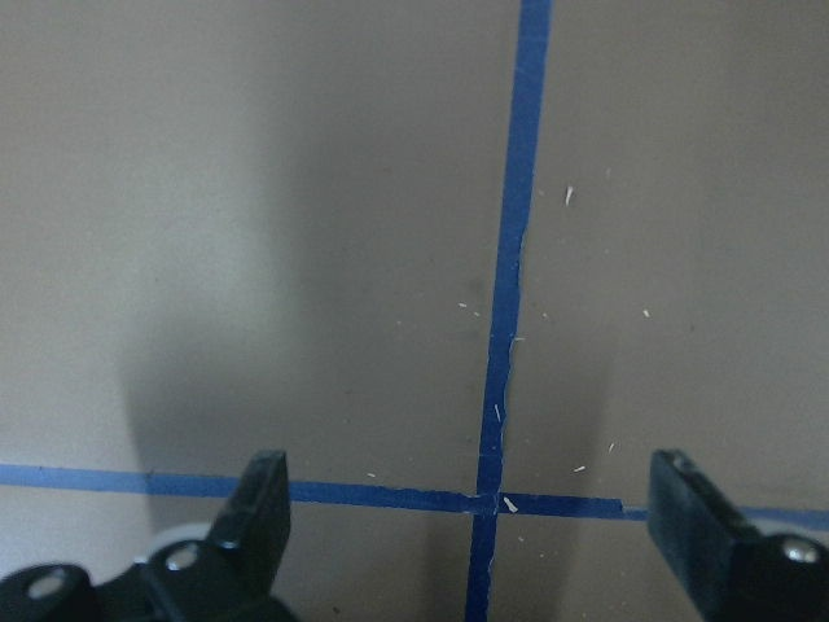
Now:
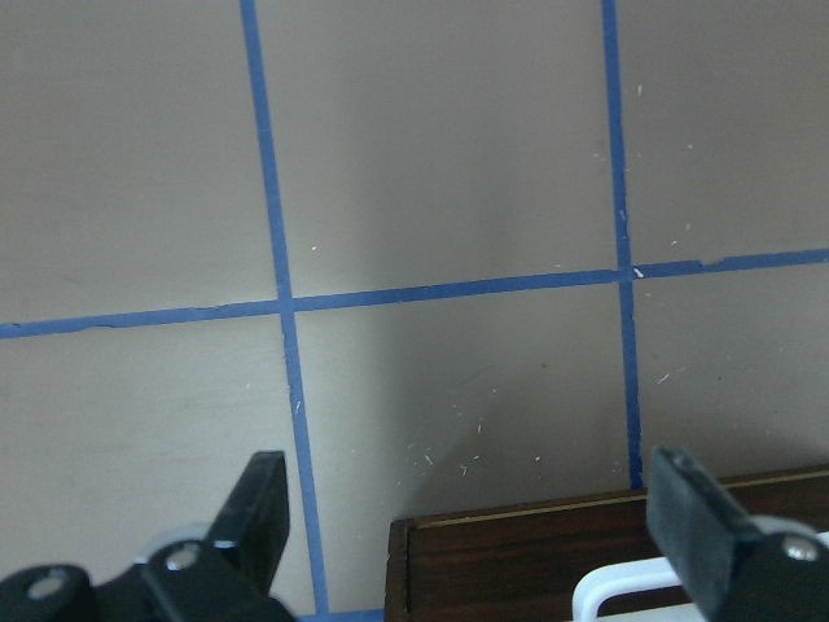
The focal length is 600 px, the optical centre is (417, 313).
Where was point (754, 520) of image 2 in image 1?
on the gripper
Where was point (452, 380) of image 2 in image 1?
hidden
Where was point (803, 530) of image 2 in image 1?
on the gripper
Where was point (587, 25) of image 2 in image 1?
out of view
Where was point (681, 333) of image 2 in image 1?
[567, 602]
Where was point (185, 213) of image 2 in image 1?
out of view
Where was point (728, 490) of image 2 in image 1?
out of view
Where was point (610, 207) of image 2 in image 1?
[477, 395]
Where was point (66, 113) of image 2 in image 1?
out of view
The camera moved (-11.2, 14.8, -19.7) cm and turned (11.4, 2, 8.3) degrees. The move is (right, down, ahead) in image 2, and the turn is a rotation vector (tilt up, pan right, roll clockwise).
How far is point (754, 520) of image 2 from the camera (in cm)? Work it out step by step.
Same point in image 1: it moves with the camera, so can't triangulate
Depth ≈ 10.3 cm
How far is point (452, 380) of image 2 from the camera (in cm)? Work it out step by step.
Same point in image 1: hidden, so can't triangulate
Depth ≈ 42.8 cm
